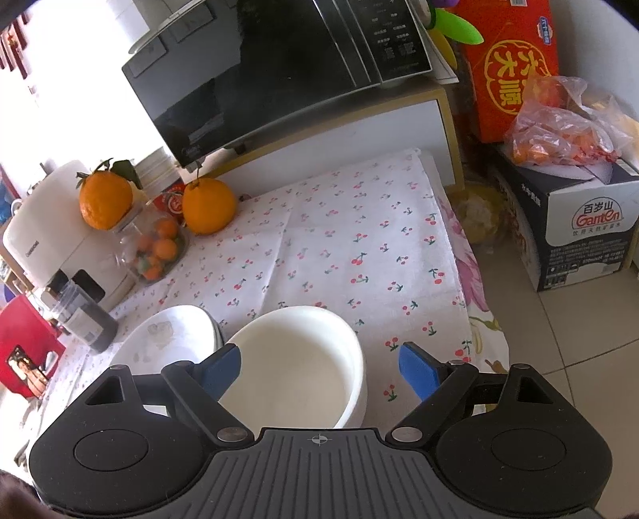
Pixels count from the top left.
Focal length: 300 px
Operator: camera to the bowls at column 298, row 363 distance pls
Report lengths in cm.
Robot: 18.7
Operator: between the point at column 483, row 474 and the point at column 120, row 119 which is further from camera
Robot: point at column 120, row 119
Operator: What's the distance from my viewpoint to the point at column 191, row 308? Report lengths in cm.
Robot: 28.0
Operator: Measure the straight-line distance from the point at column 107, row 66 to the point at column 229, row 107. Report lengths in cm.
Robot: 42.0
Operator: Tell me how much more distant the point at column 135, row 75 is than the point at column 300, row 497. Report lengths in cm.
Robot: 29.8
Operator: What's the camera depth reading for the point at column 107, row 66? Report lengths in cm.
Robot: 42.4
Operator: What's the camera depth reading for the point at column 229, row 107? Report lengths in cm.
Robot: 39.3
